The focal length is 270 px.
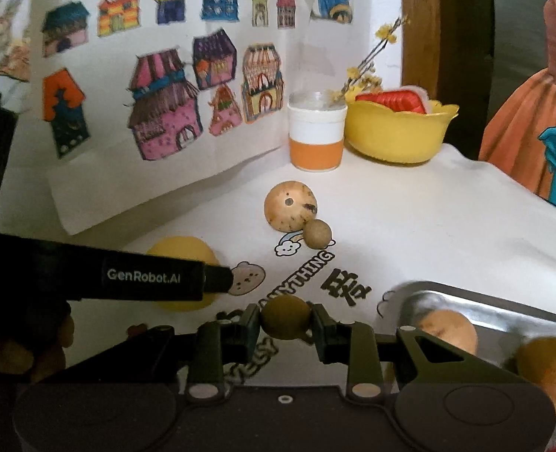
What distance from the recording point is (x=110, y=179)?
0.777 feet

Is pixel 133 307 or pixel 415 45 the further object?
pixel 415 45

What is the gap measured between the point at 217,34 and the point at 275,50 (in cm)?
10.5

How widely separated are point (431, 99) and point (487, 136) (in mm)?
276

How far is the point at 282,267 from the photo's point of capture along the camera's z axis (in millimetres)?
242

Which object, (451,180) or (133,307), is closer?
(133,307)

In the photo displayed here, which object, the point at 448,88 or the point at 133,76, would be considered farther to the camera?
the point at 448,88

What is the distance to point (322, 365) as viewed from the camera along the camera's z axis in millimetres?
163

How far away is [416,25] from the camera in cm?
39.1

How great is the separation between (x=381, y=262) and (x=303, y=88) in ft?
0.973

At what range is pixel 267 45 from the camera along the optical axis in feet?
1.016

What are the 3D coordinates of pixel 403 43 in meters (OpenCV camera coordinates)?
(0.249, -0.375, 0.430)

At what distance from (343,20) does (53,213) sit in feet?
1.703

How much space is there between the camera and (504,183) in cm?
36.5

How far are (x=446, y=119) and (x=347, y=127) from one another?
6.25 inches

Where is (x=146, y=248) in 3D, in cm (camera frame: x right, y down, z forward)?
(-13.9, 2.2, 27.1)

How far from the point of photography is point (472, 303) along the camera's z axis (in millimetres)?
173

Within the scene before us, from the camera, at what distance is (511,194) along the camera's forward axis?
33.5 cm

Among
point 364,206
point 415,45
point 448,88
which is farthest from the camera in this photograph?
point 448,88

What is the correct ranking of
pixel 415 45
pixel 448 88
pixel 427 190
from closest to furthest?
pixel 427 190, pixel 415 45, pixel 448 88

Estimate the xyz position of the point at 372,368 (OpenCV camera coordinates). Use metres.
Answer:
(0.024, 0.037, 0.062)

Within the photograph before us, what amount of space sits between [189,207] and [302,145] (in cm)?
17.5

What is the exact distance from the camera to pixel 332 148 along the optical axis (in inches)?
14.76
